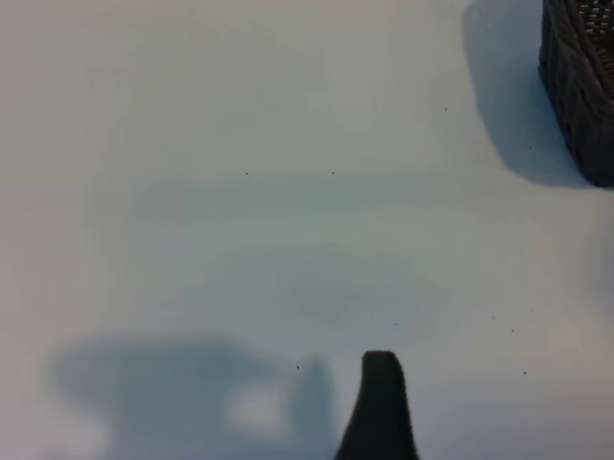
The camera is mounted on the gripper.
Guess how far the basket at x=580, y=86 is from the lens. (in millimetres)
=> around 348 millimetres
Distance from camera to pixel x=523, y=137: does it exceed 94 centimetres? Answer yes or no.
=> no
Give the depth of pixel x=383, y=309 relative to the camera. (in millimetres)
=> around 311 millimetres
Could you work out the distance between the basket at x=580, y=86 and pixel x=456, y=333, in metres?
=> around 0.195 metres
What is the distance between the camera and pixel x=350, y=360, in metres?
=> around 0.295 metres
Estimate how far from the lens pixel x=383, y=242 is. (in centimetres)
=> around 33.5 centimetres
